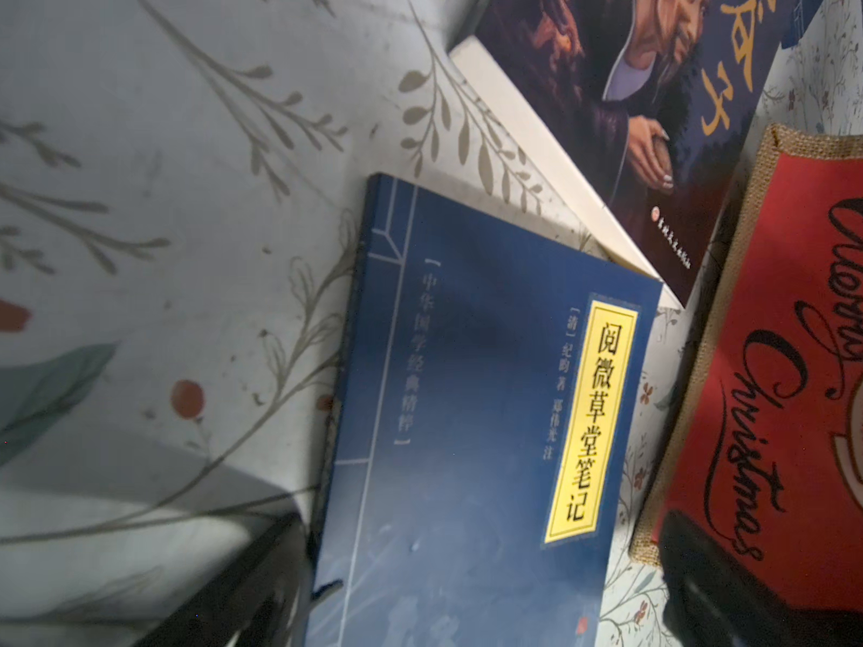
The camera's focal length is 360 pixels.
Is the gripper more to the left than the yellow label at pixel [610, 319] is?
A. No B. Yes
B.
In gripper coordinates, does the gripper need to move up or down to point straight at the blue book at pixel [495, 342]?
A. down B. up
B.
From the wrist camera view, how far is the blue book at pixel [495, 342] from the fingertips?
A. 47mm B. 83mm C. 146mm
A.
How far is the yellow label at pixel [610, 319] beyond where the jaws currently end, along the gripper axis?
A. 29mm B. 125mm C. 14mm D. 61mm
D.
